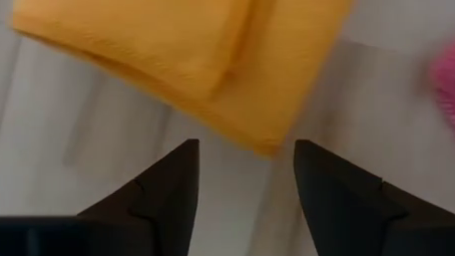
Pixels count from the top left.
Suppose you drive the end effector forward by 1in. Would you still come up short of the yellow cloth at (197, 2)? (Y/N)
N
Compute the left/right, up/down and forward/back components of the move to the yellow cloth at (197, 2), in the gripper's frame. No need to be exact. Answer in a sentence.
In the end effector's own frame, reaching the yellow cloth at (197, 2) takes a move of 2cm left, 5cm up and 1cm forward.
